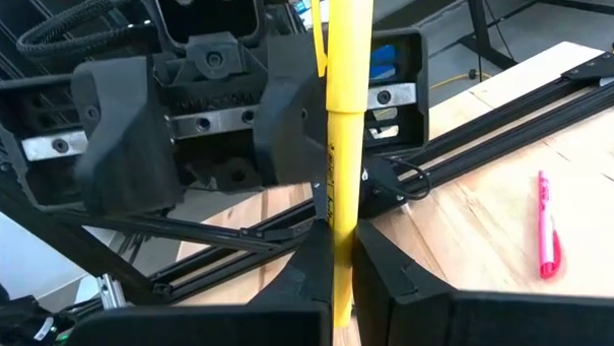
Is the yellow pencil near (x=344, y=116) set back farther from the camera than the point at (x=414, y=173)? Answer: no
Which is at less depth: the point at (x=151, y=79) or the point at (x=187, y=302)? Answer: In the comparison between the point at (x=151, y=79) and the point at (x=187, y=302), the closer to the camera is the point at (x=151, y=79).
Along the viewing direction, how far away is the point at (x=586, y=49)? Round it. Answer: The camera is separated from the point at (x=586, y=49) by 49 centimeters.
What's the distance from my viewpoint to the point at (x=43, y=16)? Round it. Answer: The depth of the point at (x=43, y=16) is 199 centimeters.
